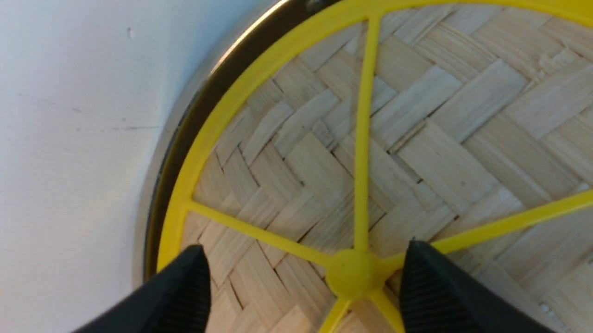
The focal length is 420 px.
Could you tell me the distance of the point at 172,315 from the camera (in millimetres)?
89

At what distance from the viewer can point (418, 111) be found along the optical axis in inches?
5.28

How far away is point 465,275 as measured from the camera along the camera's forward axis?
9.6 centimetres

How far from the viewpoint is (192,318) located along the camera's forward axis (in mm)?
102

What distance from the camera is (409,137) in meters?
0.133

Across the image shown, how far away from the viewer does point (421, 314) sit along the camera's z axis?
0.344 ft

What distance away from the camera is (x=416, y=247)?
0.367 ft

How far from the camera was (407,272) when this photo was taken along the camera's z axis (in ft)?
0.377

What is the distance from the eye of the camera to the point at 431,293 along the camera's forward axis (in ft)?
0.324
